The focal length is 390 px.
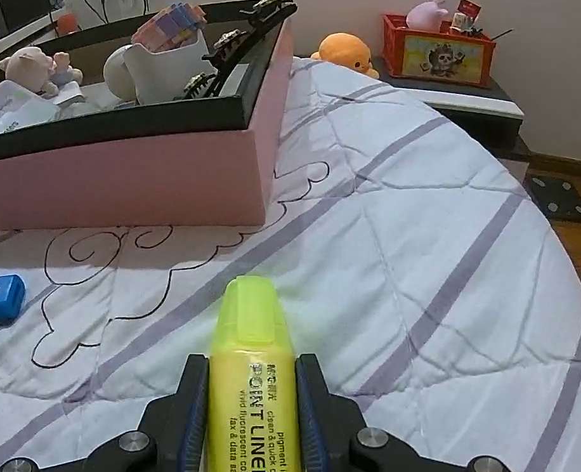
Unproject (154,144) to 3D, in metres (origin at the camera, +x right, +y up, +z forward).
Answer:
(-0.052, 0.036, 0.143)

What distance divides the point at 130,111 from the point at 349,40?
989mm

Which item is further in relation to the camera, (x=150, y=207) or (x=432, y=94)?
(x=432, y=94)

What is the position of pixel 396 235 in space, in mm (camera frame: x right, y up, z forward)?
(44, 1, 157)

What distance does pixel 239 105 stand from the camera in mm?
134

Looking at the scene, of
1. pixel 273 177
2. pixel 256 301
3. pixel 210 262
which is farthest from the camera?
pixel 273 177

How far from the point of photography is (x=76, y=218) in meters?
0.172

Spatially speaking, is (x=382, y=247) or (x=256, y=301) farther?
(x=382, y=247)

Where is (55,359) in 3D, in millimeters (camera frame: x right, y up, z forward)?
(-87, -45, 121)

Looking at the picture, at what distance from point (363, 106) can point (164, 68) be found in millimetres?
126

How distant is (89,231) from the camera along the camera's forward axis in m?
0.172

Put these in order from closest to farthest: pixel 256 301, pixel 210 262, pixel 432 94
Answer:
pixel 256 301
pixel 210 262
pixel 432 94

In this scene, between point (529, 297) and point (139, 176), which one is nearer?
point (529, 297)

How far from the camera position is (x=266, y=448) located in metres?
0.089

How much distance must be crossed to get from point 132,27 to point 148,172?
253 millimetres

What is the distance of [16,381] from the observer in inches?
4.48

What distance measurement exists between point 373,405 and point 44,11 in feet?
4.969

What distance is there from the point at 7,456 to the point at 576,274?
240mm

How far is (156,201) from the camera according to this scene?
0.533ft

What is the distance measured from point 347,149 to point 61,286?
0.157m

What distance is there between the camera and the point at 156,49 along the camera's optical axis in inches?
8.15

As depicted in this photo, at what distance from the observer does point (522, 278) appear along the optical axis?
13.8 cm

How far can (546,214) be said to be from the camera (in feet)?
3.955
